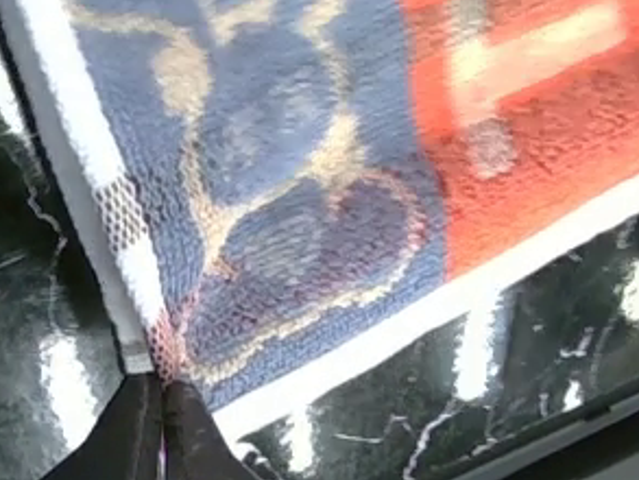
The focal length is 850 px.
Prompt: How far is the surface at column 291, row 33 from where the picture was taken?
[A] 99 millimeters
[B] 150 millimeters
Response: B

Prompt: Estimate how far from the lens the surface at column 323, row 64 is.
[A] 73 millimeters
[B] 157 millimeters
Response: B

Prompt: From where the camera stands, is the surface at column 509, row 348 or the surface at column 496, row 25 closer?
[A] the surface at column 496, row 25
[B] the surface at column 509, row 348
Response: A

Prompt: What is the depth value of the surface at column 550, row 247?
[A] 211 millimeters
[B] 21 millimeters
[C] 98 millimeters
[D] 45 millimeters
Response: A

Prompt: Estimate how far from the lens the surface at column 88, row 97 is.
[A] 218 millimeters
[B] 133 millimeters
[C] 357 millimeters
[D] 584 millimeters
Response: B

